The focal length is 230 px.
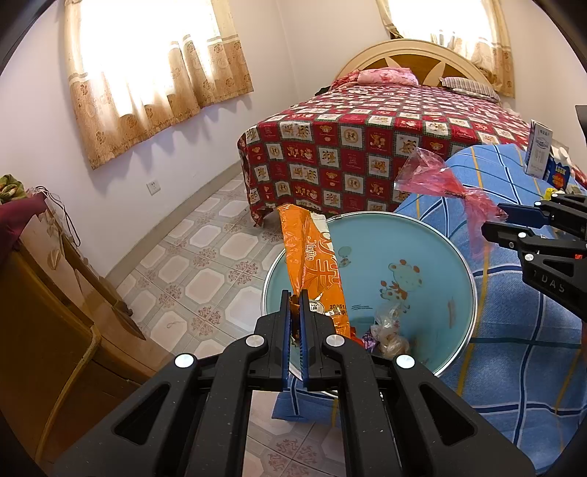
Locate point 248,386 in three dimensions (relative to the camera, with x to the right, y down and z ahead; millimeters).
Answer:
(-15, 47, 62)

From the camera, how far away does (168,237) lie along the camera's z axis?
145.5 centimetres

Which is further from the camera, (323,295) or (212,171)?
(212,171)

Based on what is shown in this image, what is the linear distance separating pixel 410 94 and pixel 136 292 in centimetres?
217.0

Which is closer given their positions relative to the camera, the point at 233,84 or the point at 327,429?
the point at 327,429

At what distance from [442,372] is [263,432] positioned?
0.695 metres

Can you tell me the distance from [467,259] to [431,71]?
258.8 centimetres

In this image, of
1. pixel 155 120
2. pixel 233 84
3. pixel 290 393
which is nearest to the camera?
pixel 290 393

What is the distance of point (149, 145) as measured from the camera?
1.195 m

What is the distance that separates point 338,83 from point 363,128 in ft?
5.439

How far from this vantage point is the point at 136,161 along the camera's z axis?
3.759 ft

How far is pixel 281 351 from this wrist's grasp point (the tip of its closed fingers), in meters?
0.057

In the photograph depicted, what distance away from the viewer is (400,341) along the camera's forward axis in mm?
299

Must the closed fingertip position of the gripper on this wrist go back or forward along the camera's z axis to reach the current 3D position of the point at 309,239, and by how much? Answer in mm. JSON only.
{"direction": "forward", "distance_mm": 34}

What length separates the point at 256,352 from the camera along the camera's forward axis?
71mm

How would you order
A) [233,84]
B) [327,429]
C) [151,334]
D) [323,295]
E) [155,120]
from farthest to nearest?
1. [233,84]
2. [155,120]
3. [151,334]
4. [327,429]
5. [323,295]

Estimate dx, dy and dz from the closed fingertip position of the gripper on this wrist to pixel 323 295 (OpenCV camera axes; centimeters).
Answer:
(1.8, -0.3, 0.2)

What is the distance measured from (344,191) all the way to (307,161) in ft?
0.635

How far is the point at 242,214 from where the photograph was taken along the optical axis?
147.5 cm

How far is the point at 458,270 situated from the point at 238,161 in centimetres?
206.7

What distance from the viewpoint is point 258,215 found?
1250mm

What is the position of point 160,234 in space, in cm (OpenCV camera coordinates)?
(-97.0, -5.3, 144.5)

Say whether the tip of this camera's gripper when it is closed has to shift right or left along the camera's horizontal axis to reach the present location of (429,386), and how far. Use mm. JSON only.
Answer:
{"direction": "right", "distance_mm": 40}

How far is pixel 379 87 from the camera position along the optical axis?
5.003 feet

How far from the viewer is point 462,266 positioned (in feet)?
0.627

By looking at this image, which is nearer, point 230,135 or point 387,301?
point 387,301

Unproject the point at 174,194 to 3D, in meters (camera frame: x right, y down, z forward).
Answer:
(-0.890, -0.349, 1.491)
